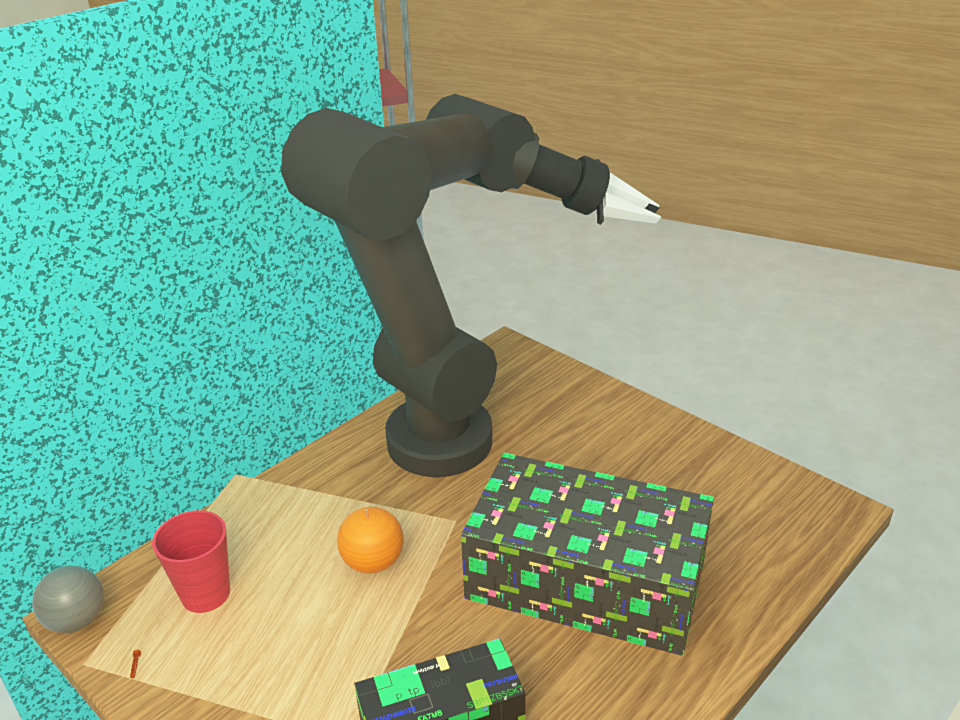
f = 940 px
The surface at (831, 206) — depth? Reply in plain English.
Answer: From where the picture was taken, the surface at (831, 206) is about 290.8 centimetres away.
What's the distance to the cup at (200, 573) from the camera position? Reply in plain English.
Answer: From where the picture was taken, the cup at (200, 573) is about 92.8 centimetres away.
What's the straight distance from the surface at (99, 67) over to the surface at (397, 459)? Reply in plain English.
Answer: Measured point to point, the surface at (99, 67) and the surface at (397, 459) are 57.0 centimetres apart.
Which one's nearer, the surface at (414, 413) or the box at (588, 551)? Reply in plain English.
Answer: The surface at (414, 413) and the box at (588, 551) differ in depth, and the closer of them is the box at (588, 551).
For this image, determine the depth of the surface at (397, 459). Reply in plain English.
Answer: In camera coordinates, the surface at (397, 459) has a depth of 113.9 centimetres.
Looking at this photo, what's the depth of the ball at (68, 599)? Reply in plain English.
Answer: The z-distance from the camera to the ball at (68, 599) is 91.5 centimetres.
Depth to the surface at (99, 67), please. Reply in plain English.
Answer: From the look of it, the surface at (99, 67) is 107.0 centimetres from the camera.
